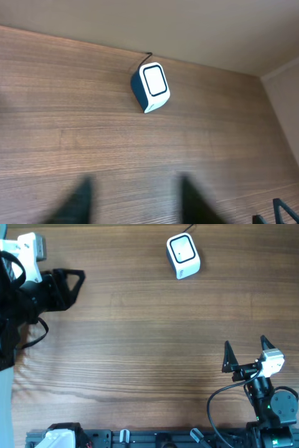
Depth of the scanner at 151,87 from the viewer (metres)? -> 0.558 metres.
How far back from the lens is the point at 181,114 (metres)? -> It's about 0.668 metres away.
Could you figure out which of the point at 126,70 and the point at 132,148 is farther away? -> I think the point at 126,70.
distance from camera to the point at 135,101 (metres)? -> The camera is 0.600 metres from the point at 135,101.
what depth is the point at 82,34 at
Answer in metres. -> Depth: 0.583 metres.
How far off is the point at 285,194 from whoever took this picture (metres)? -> Somewhere near 0.754 metres.
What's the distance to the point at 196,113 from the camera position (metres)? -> The depth is 0.704 metres.
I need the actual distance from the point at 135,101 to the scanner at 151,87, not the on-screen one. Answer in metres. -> Estimated: 0.074 metres.
